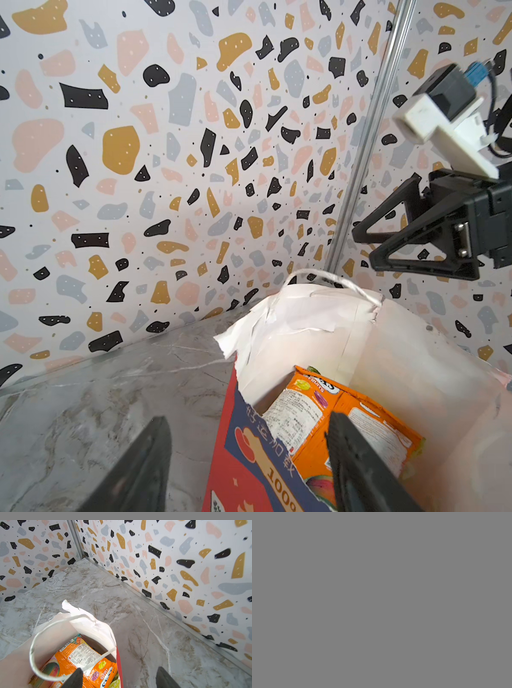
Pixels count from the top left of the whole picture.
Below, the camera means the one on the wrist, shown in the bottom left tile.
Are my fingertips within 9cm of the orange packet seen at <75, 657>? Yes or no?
No
